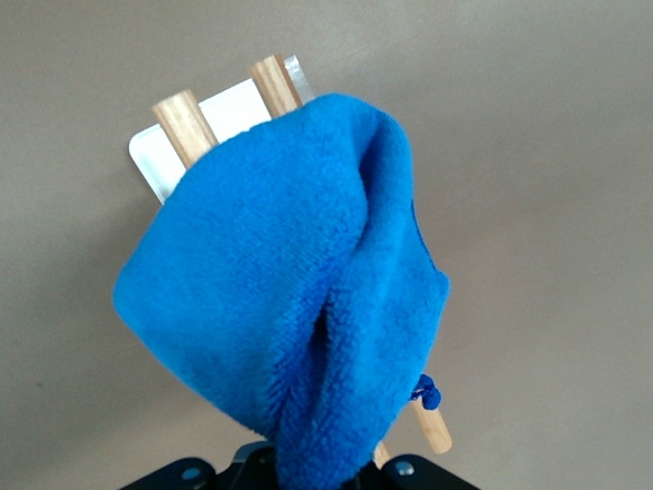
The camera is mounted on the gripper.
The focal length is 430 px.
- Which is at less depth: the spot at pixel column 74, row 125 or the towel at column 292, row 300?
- The towel at column 292, row 300
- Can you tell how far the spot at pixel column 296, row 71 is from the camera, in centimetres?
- About 28.2 cm
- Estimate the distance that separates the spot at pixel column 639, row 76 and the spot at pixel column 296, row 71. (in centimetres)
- About 30.1 cm
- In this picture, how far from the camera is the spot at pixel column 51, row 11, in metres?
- About 0.239 m
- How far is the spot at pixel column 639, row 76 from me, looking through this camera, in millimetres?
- About 365 mm
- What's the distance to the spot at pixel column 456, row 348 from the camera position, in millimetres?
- About 367 mm
